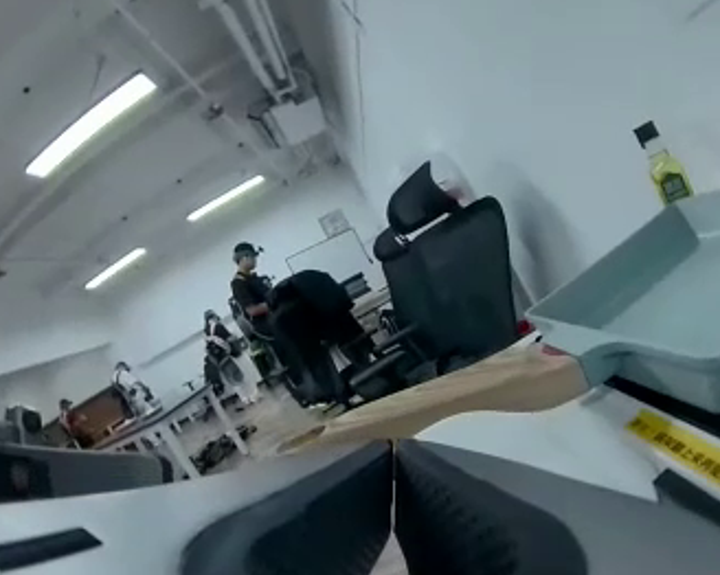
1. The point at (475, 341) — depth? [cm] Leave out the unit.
110.5
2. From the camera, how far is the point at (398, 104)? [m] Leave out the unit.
1.718
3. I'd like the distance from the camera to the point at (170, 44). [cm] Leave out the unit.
245.6
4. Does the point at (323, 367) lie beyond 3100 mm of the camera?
Nope
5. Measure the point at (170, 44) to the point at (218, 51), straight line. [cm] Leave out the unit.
51.4
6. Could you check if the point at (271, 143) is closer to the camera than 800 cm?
Yep
